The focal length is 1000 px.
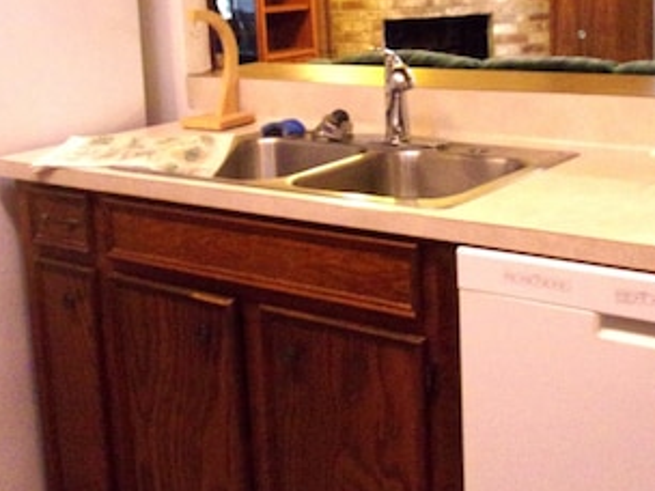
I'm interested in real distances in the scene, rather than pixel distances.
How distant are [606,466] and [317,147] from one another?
1084mm

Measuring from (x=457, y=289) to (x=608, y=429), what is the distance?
318 mm

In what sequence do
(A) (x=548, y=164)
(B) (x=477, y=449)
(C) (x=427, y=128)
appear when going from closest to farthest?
(B) (x=477, y=449)
(A) (x=548, y=164)
(C) (x=427, y=128)

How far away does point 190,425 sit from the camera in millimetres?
2125

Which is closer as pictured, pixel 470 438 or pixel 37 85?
pixel 470 438

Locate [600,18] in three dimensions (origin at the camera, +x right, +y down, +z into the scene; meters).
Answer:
(1.67, -1.39, 5.98)

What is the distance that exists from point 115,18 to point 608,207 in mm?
1533

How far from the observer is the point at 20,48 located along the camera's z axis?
2.41m

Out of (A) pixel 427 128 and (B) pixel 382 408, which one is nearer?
(B) pixel 382 408

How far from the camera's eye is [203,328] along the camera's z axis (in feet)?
6.66

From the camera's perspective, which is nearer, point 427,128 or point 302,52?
point 427,128

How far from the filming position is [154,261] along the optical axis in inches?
82.3

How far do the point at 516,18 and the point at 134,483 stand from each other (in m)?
4.45

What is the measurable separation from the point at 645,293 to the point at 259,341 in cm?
80

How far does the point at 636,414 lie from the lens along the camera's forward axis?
145 cm

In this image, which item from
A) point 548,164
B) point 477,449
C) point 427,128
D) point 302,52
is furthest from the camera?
point 302,52

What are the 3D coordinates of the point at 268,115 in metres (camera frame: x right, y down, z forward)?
(-0.16, -0.35, 2.69)

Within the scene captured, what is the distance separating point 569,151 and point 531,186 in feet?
1.14

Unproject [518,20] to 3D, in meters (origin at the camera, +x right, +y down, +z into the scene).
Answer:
(1.17, -1.38, 6.00)

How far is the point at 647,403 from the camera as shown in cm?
144

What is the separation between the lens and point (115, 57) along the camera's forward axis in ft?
8.69

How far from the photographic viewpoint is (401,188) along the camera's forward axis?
2227mm

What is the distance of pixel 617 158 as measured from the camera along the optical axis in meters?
2.00
